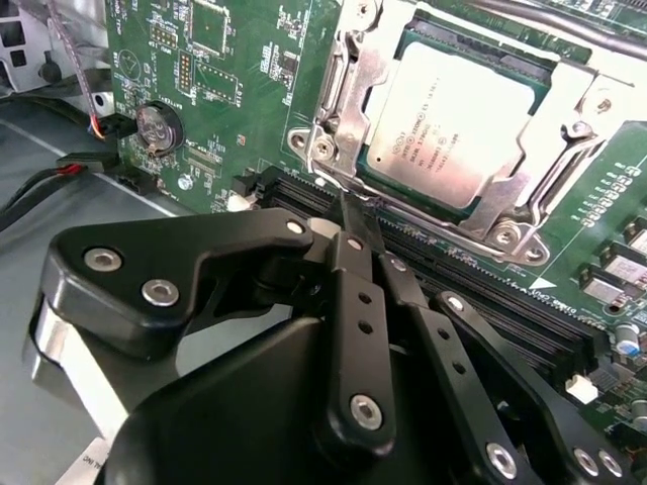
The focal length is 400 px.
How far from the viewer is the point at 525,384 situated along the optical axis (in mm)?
93

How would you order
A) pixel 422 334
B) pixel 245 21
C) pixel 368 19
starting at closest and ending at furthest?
pixel 422 334, pixel 368 19, pixel 245 21

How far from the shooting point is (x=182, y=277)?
0.08m

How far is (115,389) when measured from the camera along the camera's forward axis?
6.2 centimetres

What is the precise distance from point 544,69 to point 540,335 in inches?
3.76

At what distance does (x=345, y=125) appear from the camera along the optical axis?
5.31 inches

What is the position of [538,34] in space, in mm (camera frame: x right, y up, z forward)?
(56, 53, 103)

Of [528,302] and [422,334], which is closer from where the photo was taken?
[422,334]

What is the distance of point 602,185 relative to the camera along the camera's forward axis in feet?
0.38

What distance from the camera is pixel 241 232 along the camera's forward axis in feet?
0.32

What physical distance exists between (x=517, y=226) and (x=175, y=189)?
0.16 m

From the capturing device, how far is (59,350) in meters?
0.07

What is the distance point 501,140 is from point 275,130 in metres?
0.08

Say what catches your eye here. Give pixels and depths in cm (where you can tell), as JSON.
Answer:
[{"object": "cpu cover", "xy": [346, 95], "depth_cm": 13.0}, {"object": "thin wire locking lever", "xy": [325, 173]}]

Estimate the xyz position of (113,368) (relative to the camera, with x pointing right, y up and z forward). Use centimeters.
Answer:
(-3.4, -2.1, 6.5)

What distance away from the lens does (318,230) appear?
126 mm

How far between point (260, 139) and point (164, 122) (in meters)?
0.04

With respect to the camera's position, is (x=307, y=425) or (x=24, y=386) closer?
(x=307, y=425)
